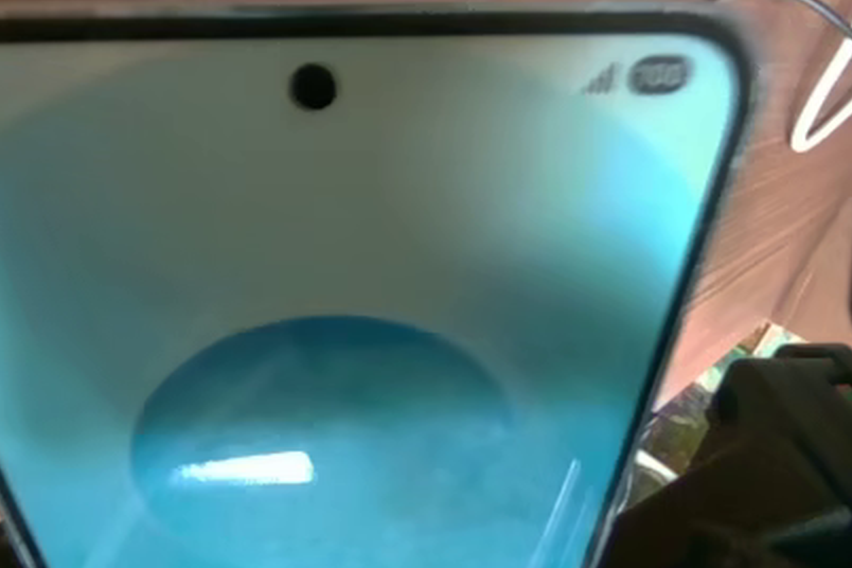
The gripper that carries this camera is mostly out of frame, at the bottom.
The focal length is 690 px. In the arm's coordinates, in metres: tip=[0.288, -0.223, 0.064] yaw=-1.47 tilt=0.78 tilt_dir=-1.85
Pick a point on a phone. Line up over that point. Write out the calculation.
Phone: at (285, 244)
Where the gripper would land: (115, 282)
Offset right in the image ~ -0.008 m (measured in the arm's xy plane; from this camera angle, the point appears right of the landing spot)
Offset up in the image ~ 0.056 m
Image right, in the arm's axes = (cos(yaw), sin(yaw)) = (cos(-1.47), sin(-1.47)) = (0.101, -0.995)
Image up, in the arm's axes = (-sin(yaw), cos(yaw)) = (0.995, 0.101)
Move = offset right * image right + offset up * image up = -0.008 * (0.101, -0.995) + 0.056 * (0.995, 0.101) = (0.055, 0.014) m
Target = tip + move = (0.288, -0.223) + (0.055, 0.014) = (0.343, -0.209) m
Distance to move = sqrt(0.055**2 + 0.014**2) = 0.057 m
Lined up before moving (within 0.02 m)? 0.057 >= 0.02, so no
